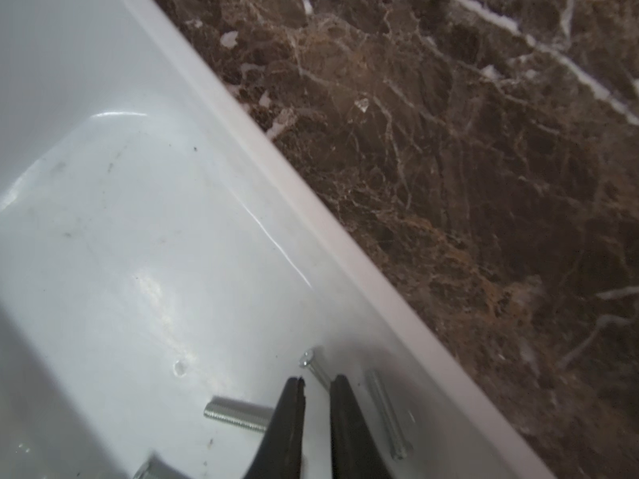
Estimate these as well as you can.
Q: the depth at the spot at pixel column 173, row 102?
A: Approximately 0.124 meters.
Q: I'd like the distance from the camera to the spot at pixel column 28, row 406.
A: It's roughly 0.110 meters from the lens.
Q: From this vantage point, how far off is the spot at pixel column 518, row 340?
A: Somewhere near 0.122 meters.
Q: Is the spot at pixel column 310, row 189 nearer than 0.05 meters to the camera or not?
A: no
